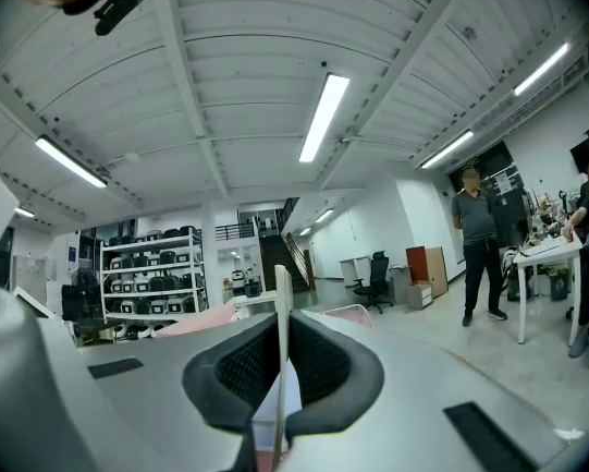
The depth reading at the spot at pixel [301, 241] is 5.52 metres.
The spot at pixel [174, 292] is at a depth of 2.26 metres.
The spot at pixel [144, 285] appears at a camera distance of 2.21 metres.
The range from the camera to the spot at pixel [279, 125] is 1.86 metres.
